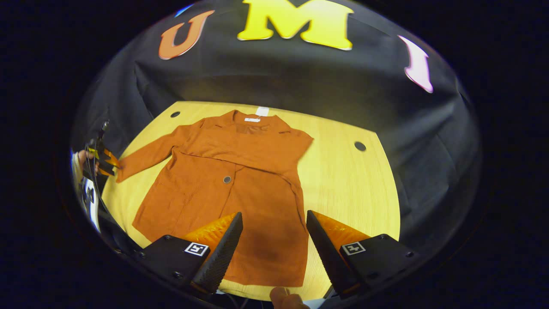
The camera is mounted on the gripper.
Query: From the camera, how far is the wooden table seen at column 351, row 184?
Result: Roughly 0.354 m
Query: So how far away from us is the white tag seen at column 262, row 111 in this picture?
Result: Roughly 0.542 m
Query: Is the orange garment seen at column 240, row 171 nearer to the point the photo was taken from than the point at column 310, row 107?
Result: Yes
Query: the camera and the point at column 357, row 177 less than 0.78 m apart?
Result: Yes
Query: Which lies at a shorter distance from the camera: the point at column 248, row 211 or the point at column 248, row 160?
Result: The point at column 248, row 211
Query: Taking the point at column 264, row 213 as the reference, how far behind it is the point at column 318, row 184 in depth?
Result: Roughly 0.074 m
